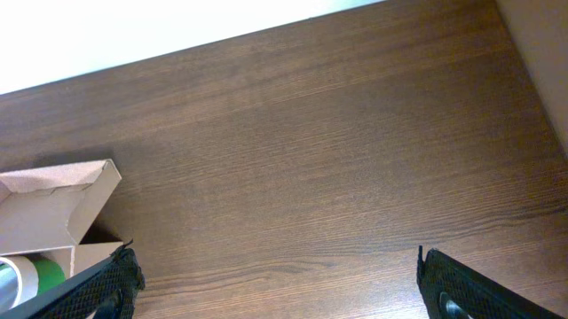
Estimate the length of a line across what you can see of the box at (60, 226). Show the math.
Physical size ≈ 16.4 cm
Edge pixels: (60, 165), (61, 267)
Apparent size = √((61 - 60)² + (267 - 165)²) = 102 px
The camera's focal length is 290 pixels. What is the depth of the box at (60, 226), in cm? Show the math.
Depth = focal length · physical size / apparent size = 290 · 16.4 / 102 = 46.6 cm
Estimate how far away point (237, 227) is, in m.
0.451
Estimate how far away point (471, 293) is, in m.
0.070
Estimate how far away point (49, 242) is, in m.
0.360
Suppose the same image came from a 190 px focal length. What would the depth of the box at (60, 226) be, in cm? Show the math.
Depth = focal length · physical size / apparent size = 190 · 16.4 / 102 = 30.5 cm
